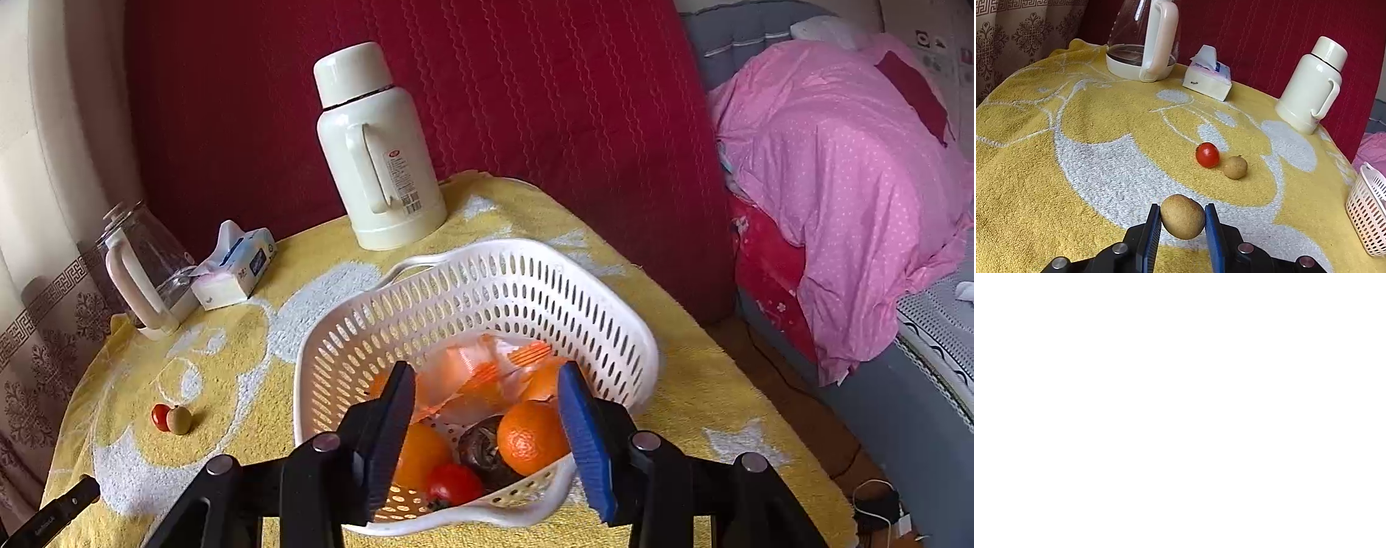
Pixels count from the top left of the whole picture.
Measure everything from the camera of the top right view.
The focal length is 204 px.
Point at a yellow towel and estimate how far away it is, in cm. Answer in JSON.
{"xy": [1019, 171], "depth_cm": 14.6}
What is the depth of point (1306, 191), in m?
0.256
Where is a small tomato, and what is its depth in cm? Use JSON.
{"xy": [1207, 155], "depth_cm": 22.3}
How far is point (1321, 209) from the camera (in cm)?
23.6
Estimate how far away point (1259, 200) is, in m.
0.218
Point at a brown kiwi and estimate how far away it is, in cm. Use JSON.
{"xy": [1182, 216], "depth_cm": 10.8}
